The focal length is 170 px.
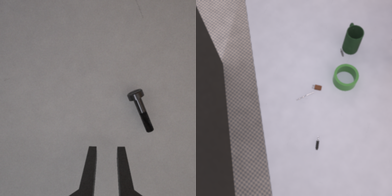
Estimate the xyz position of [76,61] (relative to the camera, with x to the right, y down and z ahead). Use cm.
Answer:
(-1.5, -2.6, 12.2)

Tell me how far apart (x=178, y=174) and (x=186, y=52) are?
96mm

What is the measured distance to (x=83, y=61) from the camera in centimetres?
12.1

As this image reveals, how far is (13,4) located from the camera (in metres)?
0.117

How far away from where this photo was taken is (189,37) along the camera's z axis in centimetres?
11.2

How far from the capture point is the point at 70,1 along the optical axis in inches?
4.48

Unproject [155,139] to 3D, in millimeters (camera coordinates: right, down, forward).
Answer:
(45, 33, 129)

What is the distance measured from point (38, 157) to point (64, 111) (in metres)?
0.046

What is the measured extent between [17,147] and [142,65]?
0.385ft

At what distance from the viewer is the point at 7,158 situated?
143mm

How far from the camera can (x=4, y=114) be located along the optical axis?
0.135 meters

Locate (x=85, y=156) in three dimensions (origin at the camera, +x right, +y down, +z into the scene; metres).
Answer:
(-0.010, 0.048, 0.137)

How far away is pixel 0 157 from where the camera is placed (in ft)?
0.469

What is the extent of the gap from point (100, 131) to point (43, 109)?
0.047 metres

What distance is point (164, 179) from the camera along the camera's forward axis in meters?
0.136

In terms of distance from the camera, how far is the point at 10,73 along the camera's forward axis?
0.127m

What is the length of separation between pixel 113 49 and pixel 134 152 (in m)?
0.081
